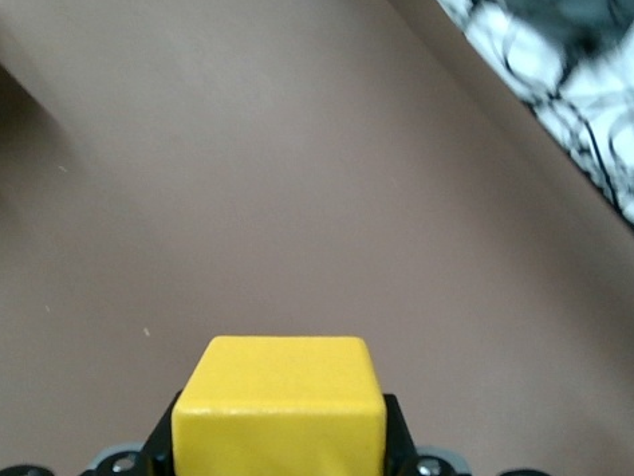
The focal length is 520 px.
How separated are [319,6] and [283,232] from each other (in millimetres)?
239

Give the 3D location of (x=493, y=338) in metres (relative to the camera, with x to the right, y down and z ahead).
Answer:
(0.189, 0.107, 0.551)

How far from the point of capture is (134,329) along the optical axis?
53.6cm

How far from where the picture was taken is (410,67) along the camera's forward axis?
0.542 m

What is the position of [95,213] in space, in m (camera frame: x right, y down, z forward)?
(-0.226, -0.025, 0.532)

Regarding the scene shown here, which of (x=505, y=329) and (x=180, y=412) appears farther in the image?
(x=505, y=329)

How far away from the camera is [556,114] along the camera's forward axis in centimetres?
45.6

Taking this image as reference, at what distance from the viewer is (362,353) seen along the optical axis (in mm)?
153

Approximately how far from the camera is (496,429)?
0.553 metres

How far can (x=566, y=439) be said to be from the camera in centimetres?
55.6

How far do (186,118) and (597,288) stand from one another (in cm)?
47.2

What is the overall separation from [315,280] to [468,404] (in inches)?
8.28

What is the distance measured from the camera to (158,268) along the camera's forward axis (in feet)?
1.759

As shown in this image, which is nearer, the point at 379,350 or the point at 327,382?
the point at 327,382

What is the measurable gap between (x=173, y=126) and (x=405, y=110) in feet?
0.792

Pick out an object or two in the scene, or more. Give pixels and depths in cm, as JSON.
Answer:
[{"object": "block", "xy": [275, 453], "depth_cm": 11.9}]

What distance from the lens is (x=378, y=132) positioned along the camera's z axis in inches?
21.35
